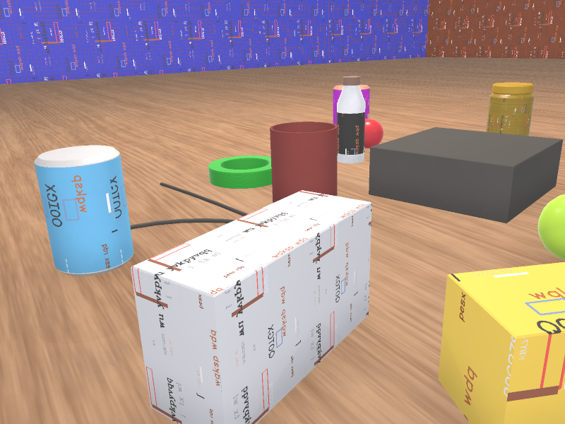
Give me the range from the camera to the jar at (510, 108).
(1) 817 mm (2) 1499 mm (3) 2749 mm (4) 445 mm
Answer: 1
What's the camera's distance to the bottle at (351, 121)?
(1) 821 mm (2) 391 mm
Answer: 1
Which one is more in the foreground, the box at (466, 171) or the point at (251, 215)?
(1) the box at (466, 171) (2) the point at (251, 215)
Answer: 2
